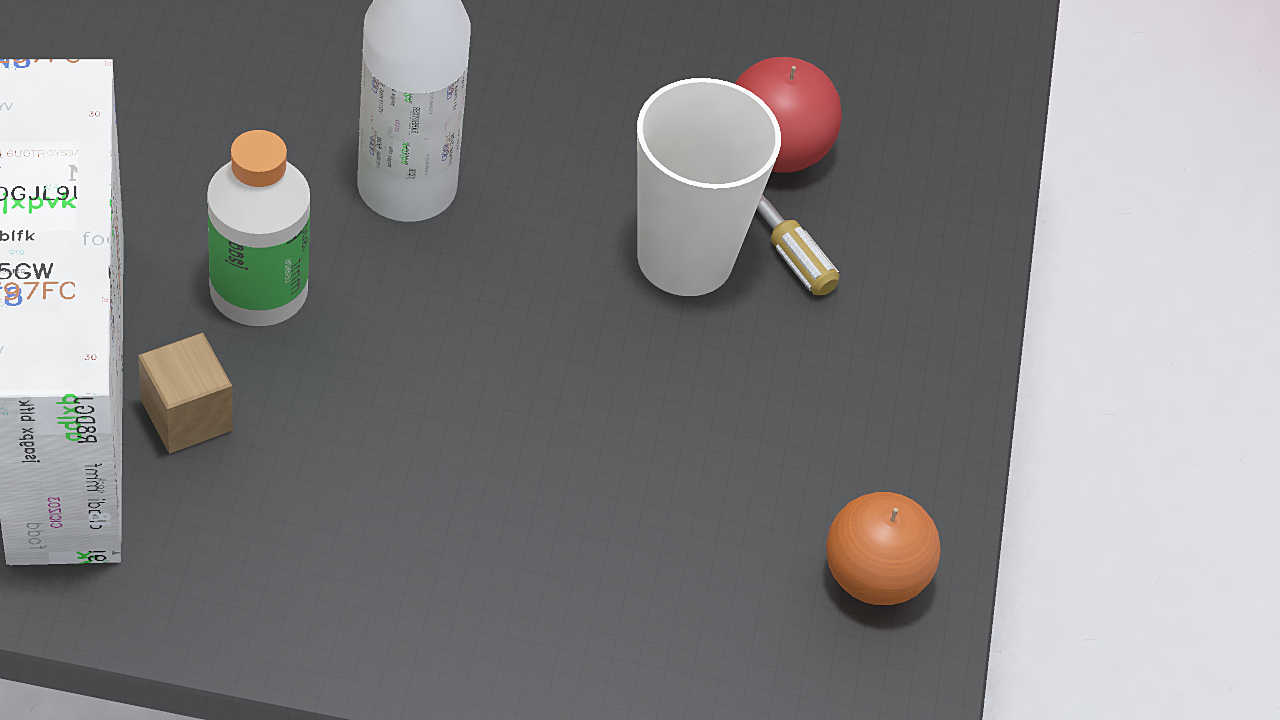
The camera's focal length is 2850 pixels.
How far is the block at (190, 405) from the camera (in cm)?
160.5
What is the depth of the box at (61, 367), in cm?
153.2
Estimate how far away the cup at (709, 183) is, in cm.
171.8
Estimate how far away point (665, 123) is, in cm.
164.7
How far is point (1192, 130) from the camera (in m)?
2.635
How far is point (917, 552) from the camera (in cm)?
153.5
